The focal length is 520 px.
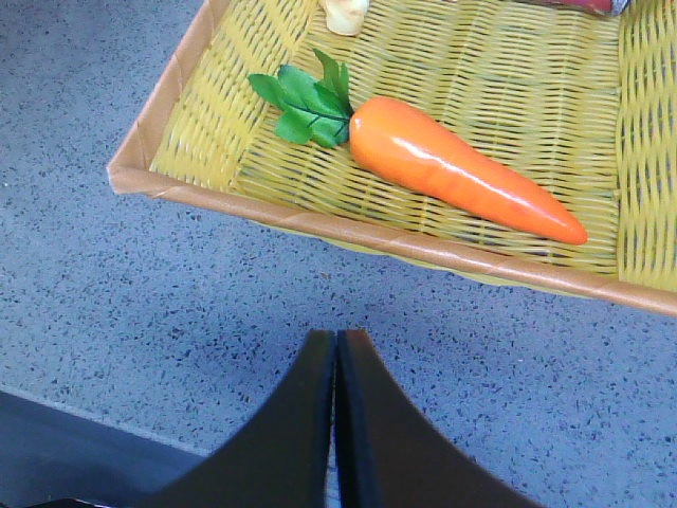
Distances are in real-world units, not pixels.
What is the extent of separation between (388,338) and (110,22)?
0.953ft

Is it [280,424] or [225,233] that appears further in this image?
[225,233]

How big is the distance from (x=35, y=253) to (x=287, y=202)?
0.477 ft

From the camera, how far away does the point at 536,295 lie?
286 millimetres

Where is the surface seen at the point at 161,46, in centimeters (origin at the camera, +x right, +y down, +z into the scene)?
(-11.9, -13.4, 36.0)

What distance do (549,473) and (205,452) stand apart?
16.4cm

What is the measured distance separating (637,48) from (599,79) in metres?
0.032

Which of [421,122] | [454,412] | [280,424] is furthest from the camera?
[421,122]

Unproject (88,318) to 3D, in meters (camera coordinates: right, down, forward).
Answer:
(-0.132, 0.041, 0.281)

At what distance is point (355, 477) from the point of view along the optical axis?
0.068 metres

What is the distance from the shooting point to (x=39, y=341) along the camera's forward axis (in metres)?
0.275

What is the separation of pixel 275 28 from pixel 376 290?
0.176 metres

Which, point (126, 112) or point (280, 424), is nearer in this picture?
point (280, 424)

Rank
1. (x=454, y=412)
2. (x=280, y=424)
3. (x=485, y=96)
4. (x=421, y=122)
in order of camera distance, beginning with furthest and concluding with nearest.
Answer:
1. (x=485, y=96)
2. (x=421, y=122)
3. (x=454, y=412)
4. (x=280, y=424)

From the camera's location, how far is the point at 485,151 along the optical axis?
12.42 inches

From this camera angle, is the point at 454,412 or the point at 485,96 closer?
the point at 454,412

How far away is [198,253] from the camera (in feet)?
0.978

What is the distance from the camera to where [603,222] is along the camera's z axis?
29.2 cm

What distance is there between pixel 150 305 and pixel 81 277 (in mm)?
43

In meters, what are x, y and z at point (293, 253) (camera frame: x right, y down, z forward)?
(-0.024, 0.007, 0.297)

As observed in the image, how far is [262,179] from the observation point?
11.74 inches

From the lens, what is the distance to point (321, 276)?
290 mm

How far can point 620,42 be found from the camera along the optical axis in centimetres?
36.2
